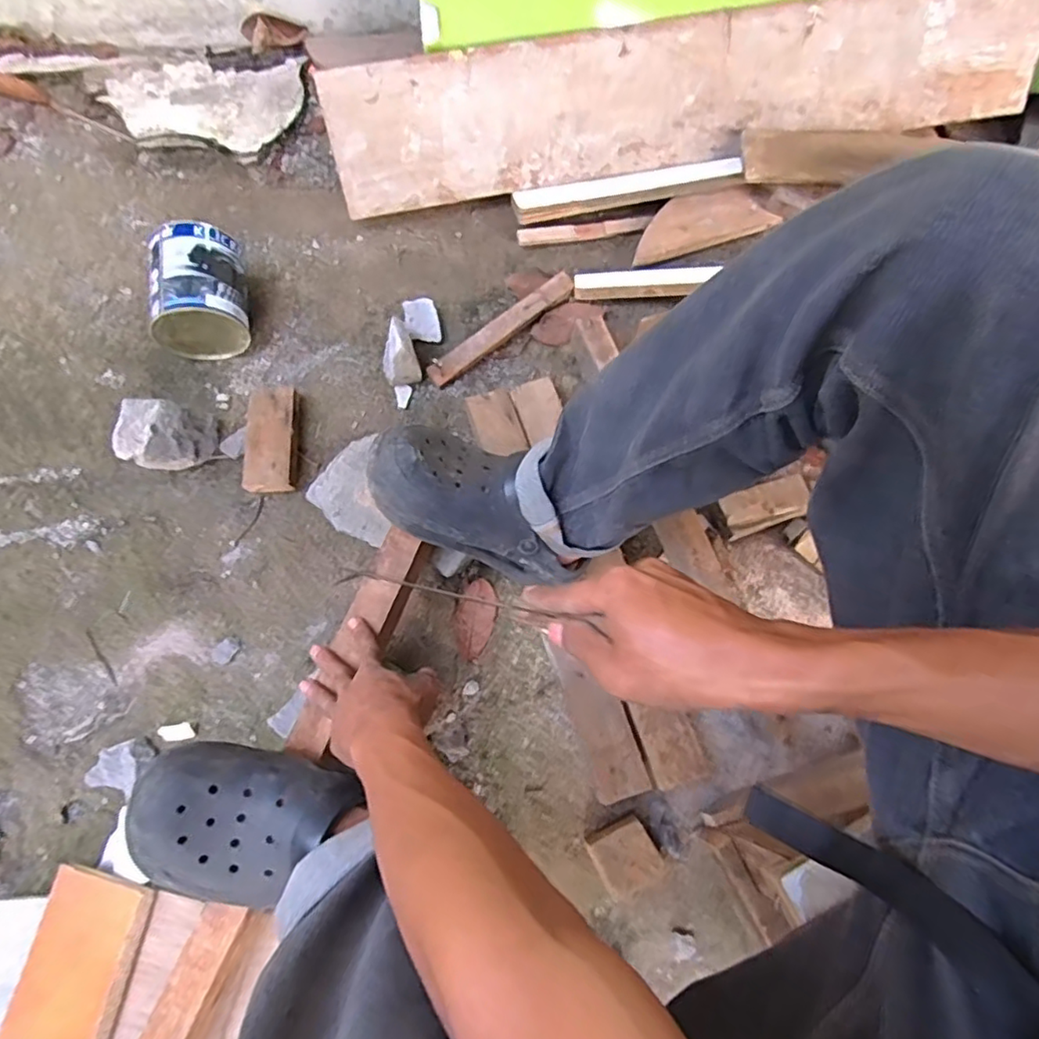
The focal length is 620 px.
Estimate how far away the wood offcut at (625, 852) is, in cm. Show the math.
Edge pixels: (609, 824), (643, 889)
True span ≈ 7.9 cm
Apparent span = √((643 − 609)² + (889 − 824)²) = 73 px
Depth = focal length × true span ÷ apparent span = 620 × 7.9 ÷ 73 = 67.1 cm
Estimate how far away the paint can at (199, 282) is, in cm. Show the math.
Edge pixels: (200, 221), (200, 361)
True span ≈ 18.0 cm
Apparent span = 361 − 221 = 140 px
Depth = focal length × true span ÷ apparent span = 620 × 18.0 ÷ 140 = 79.7 cm
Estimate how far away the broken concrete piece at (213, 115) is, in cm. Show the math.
Edge pixels: (96, 99), (305, 97)
True span ≈ 31.5 cm
Apparent span = √((305 − 96)² + (99 − 97)²) = 209 px
Depth = focal length × true span ÷ apparent span = 620 × 31.5 ÷ 209 = 93.4 cm
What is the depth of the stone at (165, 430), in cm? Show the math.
Edge pixels: (111, 436), (218, 436)
True span ≈ 12.8 cm
Apparent span = 218 − 111 = 107 px
Depth = focal length × true span ÷ apparent span = 620 × 12.8 ÷ 107 = 74.2 cm
